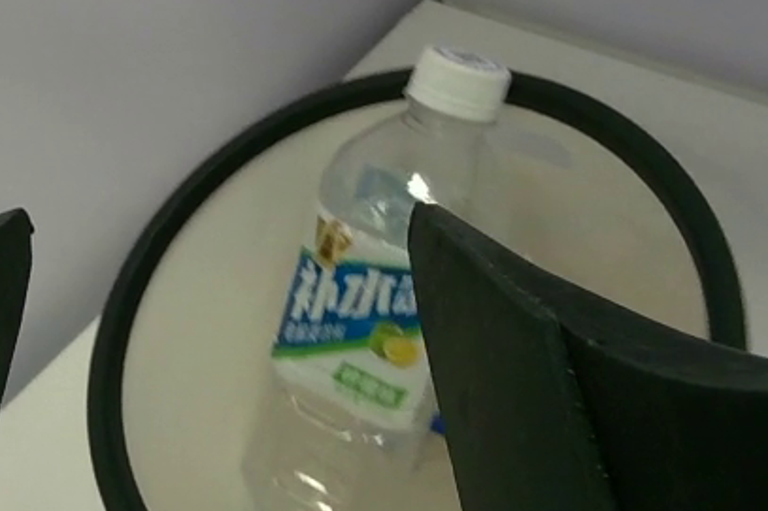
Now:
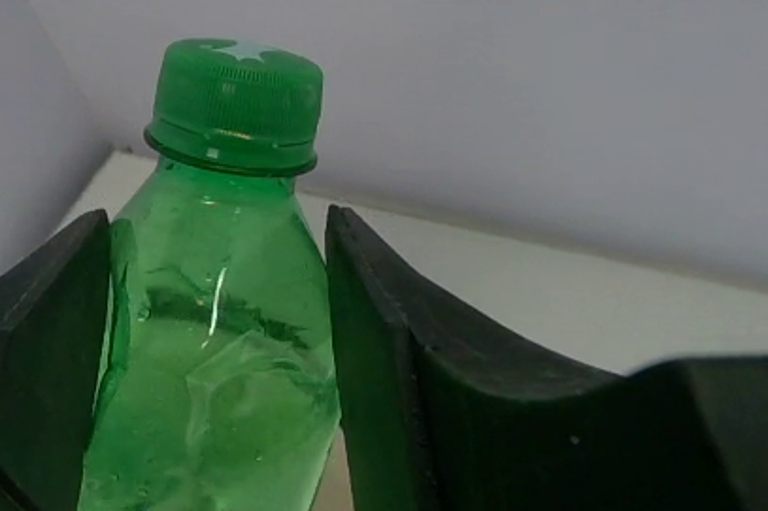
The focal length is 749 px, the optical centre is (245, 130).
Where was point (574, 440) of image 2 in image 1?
on the gripper
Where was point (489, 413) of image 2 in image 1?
on the gripper
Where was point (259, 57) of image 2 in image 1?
moved
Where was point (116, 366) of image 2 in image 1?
moved
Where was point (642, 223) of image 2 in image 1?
out of view
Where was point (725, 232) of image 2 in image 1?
out of view
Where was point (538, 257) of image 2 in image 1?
out of view
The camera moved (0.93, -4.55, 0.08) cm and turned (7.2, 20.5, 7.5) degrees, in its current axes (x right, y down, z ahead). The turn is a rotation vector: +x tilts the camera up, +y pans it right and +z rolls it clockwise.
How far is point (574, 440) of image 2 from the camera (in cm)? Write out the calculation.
Same point in image 1: it moves with the camera, so can't triangulate
Estimated depth ≈ 4.3 cm
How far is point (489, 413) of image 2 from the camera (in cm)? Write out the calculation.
Same point in image 1: it moves with the camera, so can't triangulate
Estimated depth ≈ 4.9 cm
